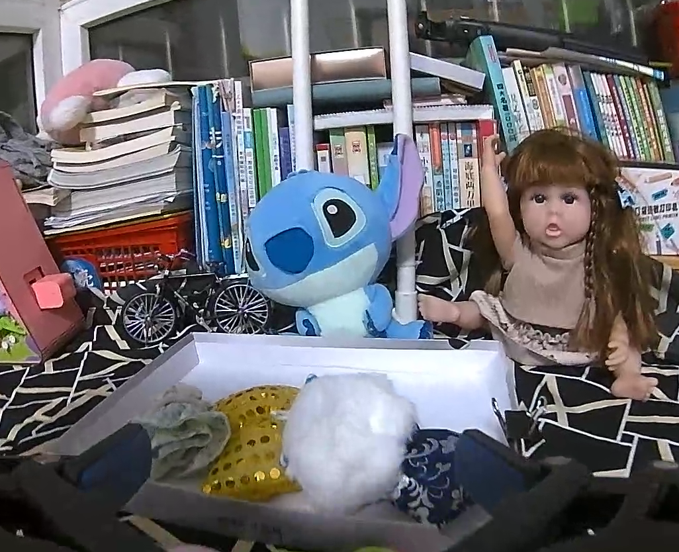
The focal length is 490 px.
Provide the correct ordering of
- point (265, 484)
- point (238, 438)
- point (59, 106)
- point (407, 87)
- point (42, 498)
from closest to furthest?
1. point (42, 498)
2. point (265, 484)
3. point (238, 438)
4. point (407, 87)
5. point (59, 106)

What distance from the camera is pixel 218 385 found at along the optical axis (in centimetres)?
42.5

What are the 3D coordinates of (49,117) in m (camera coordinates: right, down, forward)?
(-0.407, -0.235, 0.591)

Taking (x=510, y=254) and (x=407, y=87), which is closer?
(x=510, y=254)

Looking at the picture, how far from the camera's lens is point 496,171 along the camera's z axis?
432mm

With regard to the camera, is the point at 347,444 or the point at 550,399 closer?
the point at 347,444

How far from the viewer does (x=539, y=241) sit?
418mm

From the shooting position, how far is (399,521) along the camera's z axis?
0.233 m

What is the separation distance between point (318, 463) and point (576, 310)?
0.953 feet

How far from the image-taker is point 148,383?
0.399m

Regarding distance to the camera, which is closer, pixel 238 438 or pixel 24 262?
pixel 238 438

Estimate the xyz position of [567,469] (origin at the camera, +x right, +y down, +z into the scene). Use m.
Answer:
(0.044, 0.036, 0.082)

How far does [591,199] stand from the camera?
0.390 metres

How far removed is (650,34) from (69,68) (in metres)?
1.000

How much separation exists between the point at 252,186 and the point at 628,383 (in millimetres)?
445

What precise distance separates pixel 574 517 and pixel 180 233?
54.8cm

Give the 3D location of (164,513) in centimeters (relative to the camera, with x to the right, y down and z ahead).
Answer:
(-10.3, 14.0, 25.4)

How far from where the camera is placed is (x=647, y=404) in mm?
349

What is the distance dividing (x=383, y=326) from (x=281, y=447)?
0.627 feet

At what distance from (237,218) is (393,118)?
0.211m

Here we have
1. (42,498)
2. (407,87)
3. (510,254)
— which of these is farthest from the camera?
(407,87)

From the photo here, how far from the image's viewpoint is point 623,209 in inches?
15.10

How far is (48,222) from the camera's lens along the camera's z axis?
0.570 metres
